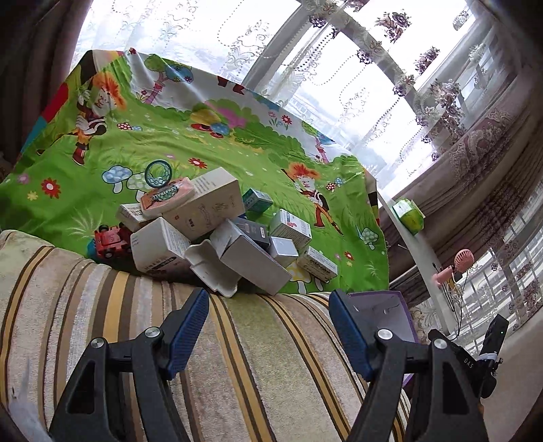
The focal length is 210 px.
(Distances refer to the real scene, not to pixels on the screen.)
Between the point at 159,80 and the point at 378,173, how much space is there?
988mm

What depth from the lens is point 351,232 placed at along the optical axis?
54.5cm

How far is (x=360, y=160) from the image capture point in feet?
2.776

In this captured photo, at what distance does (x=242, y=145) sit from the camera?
54.7cm

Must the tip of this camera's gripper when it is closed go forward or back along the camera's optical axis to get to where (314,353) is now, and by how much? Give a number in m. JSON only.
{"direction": "forward", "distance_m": 0.033}

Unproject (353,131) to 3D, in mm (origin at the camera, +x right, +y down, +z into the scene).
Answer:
(363, -437, 756)

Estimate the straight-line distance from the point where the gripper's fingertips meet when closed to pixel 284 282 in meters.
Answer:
0.118

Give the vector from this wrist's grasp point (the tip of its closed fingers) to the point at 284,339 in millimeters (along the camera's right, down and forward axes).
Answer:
(15, 56, 36)

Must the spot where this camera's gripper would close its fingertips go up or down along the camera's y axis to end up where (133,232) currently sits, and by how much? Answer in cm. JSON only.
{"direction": "up", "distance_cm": 3.8}

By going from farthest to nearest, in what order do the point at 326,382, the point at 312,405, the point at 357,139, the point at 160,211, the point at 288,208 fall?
the point at 357,139, the point at 288,208, the point at 160,211, the point at 326,382, the point at 312,405

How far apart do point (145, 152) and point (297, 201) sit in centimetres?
36.4

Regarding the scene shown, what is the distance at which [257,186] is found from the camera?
450 millimetres

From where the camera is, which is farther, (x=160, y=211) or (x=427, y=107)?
(x=427, y=107)

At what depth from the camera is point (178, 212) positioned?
0.698 feet

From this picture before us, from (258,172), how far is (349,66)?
21.35 inches

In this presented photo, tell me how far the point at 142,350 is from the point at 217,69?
0.744 metres

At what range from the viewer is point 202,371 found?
0.362 ft

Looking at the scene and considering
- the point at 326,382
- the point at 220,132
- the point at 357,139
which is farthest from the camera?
the point at 357,139

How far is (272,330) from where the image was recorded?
171mm

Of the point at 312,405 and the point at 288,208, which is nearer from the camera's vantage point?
the point at 312,405

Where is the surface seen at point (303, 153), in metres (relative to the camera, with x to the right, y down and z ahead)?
(0.120, -0.277, 0.665)

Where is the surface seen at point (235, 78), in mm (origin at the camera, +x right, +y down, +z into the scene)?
(-110, -529, 557)

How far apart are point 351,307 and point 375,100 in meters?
0.909

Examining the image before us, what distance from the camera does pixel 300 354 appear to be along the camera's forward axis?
157 millimetres

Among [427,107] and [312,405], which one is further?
[427,107]

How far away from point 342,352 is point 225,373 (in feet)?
0.404

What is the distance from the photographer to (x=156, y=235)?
170 mm
